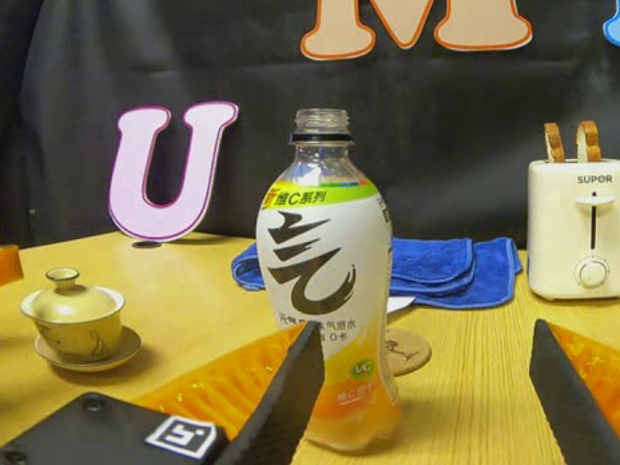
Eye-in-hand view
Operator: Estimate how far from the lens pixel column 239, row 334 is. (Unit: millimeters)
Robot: 425 mm
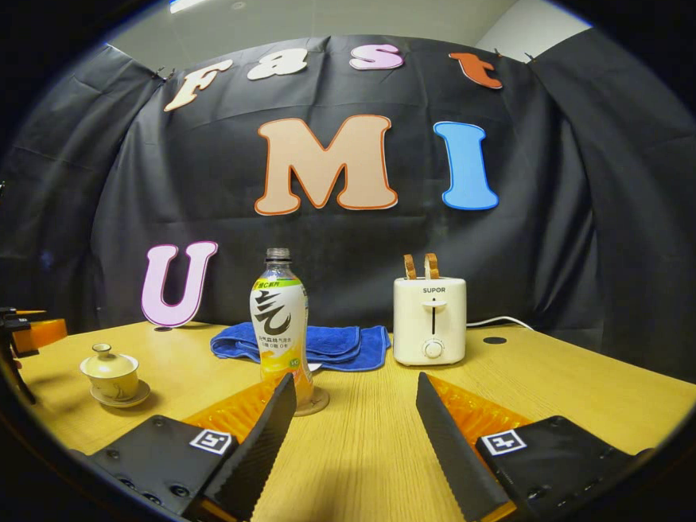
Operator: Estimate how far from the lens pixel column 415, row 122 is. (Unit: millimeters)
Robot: 639 mm
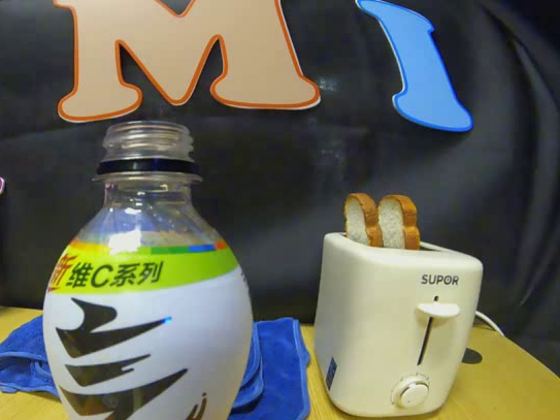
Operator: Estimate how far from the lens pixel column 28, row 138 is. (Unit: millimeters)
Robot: 425 mm
